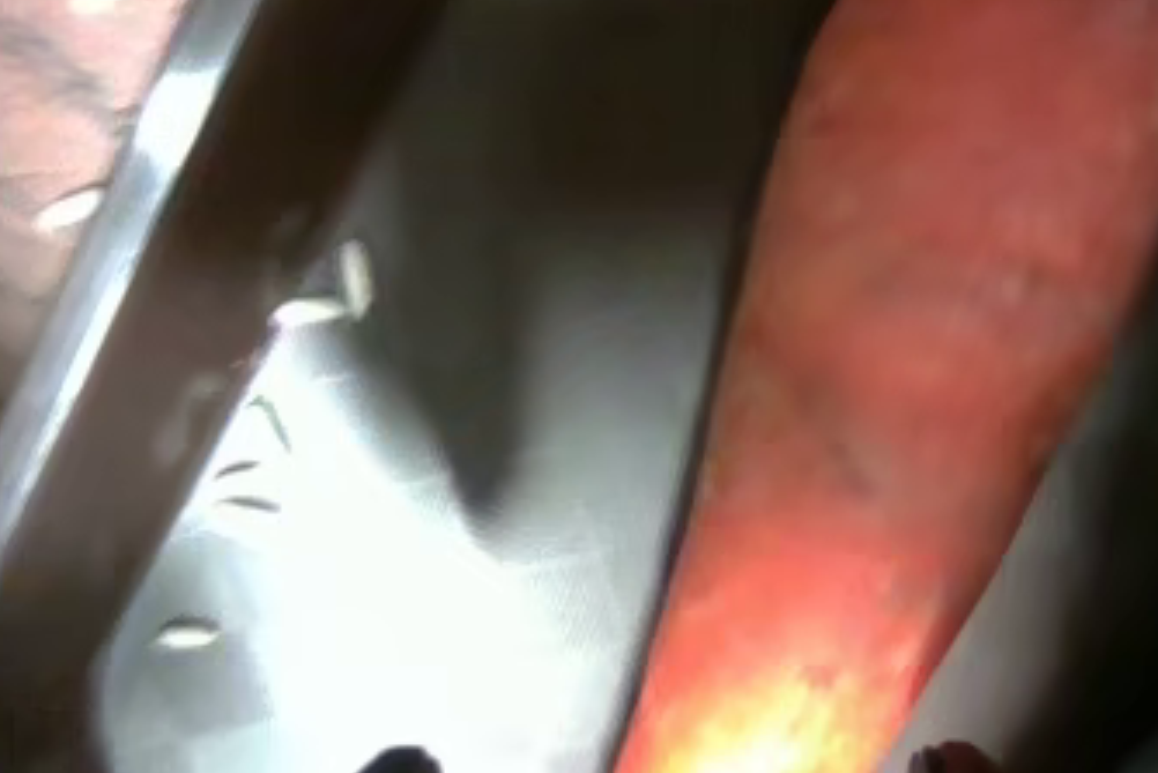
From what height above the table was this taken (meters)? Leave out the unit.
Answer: 0.098
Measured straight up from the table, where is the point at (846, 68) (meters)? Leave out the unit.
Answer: 0.016
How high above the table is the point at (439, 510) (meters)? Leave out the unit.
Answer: 0.000
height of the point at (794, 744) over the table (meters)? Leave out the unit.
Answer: 0.023
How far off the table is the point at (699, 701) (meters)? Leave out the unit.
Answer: 0.019
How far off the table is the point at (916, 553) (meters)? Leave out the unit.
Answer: 0.025
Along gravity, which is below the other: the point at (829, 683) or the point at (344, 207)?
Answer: point at (344, 207)
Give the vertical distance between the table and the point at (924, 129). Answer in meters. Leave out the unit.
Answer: 0.022
